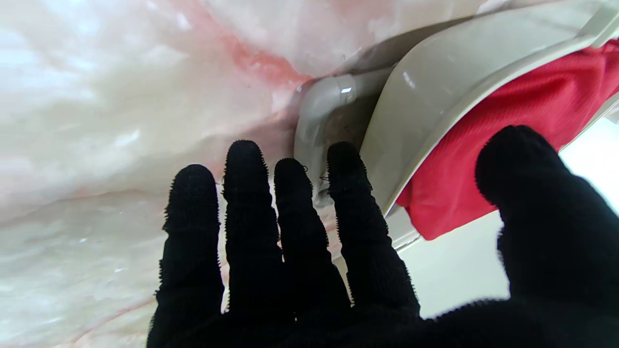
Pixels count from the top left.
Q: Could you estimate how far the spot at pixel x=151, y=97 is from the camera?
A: 0.113 m
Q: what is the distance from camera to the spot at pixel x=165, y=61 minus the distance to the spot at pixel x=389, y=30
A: -0.040 m
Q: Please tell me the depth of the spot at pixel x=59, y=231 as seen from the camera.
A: 0.142 m
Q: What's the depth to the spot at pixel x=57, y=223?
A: 0.138 m
